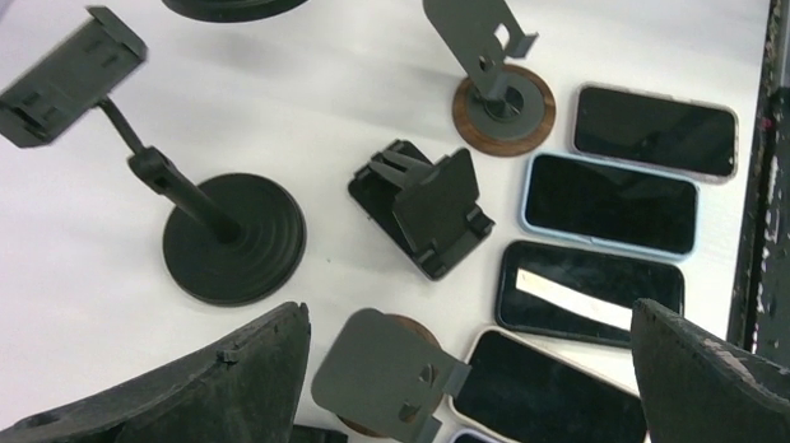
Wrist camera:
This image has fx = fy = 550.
<question>As a diptych made by cutting this image in two, which panel omits the black round-based phone stand at (231,273), right or left?
A. right
B. left</question>
<answer>A. right</answer>
<question>If the camera had to dodge the black round-based phone stand at (231,273), which way should it dodge, right or left?
A. left
B. right</question>
<answer>B. right</answer>
